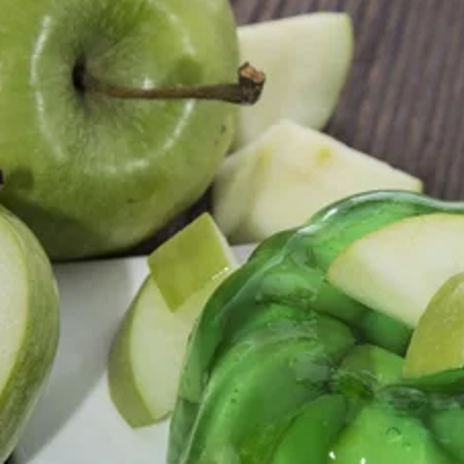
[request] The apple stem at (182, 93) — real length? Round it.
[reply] 4 centimetres.
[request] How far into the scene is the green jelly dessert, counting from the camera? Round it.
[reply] 52 centimetres.
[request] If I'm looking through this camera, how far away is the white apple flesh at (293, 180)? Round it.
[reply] 62 centimetres.
